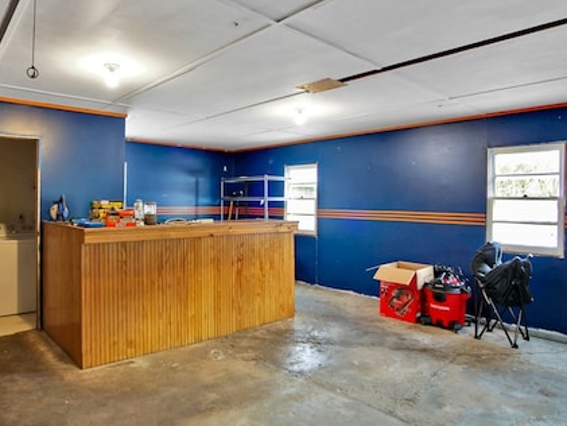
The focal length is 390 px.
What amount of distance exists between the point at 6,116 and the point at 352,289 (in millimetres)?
5289

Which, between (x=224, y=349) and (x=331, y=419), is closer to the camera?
(x=331, y=419)

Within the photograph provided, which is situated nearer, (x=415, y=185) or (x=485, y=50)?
(x=485, y=50)

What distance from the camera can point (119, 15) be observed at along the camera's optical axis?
217 centimetres

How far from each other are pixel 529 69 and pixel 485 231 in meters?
2.28

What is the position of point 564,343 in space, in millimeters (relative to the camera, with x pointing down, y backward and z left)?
(1366, -4585, -2897)

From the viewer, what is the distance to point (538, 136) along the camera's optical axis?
4.85m

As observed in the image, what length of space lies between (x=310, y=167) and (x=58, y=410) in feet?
17.9

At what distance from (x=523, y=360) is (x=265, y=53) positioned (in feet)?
11.8

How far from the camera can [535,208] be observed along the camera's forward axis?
16.2ft

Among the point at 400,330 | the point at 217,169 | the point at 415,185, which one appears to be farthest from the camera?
the point at 217,169

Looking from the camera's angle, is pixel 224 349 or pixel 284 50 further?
pixel 224 349

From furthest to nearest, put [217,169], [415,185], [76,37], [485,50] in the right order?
[217,169]
[415,185]
[485,50]
[76,37]

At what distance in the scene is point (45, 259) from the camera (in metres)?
3.89

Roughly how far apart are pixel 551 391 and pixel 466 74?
2.59 m

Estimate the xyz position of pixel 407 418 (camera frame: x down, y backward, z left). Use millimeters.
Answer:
(1357, -2729, -795)

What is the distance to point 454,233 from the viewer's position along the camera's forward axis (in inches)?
216

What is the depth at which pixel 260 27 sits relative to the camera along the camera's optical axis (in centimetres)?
244

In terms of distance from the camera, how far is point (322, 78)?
3554 millimetres

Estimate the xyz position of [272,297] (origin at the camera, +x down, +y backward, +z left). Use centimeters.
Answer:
(100, -467, 15)

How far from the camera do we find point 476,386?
10.9 ft

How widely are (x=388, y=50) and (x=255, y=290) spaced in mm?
2743

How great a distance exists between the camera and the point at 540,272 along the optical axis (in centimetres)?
485
